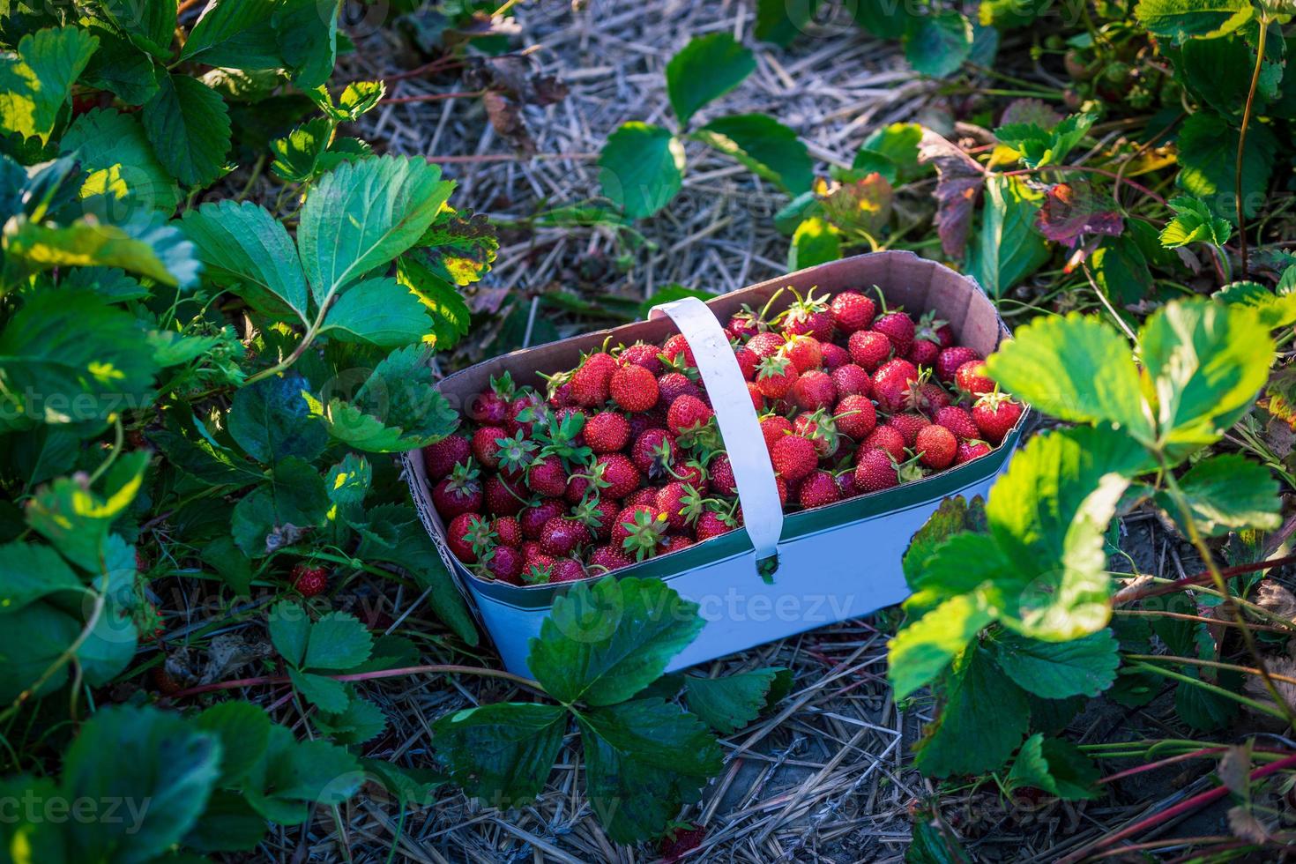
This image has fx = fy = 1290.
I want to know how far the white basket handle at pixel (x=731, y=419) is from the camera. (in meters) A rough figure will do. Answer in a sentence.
The estimated depth of the white basket handle at pixel (x=731, y=419) from the camera is 0.66 meters.

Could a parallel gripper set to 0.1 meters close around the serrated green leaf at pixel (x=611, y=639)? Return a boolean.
true

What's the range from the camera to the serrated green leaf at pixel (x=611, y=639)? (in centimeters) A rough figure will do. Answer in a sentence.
The camera sees the serrated green leaf at pixel (x=611, y=639) at a depth of 64 centimeters.

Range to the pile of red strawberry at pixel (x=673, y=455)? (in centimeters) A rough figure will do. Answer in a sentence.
The pile of red strawberry at pixel (x=673, y=455) has a depth from the camera of 73 centimeters.

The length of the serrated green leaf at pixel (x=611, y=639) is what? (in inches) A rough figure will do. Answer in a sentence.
The estimate for the length of the serrated green leaf at pixel (x=611, y=639) is 3 inches.

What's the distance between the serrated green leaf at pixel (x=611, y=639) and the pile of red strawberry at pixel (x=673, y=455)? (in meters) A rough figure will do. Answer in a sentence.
The actual distance between the serrated green leaf at pixel (x=611, y=639) and the pile of red strawberry at pixel (x=673, y=455) is close to 0.13 meters.

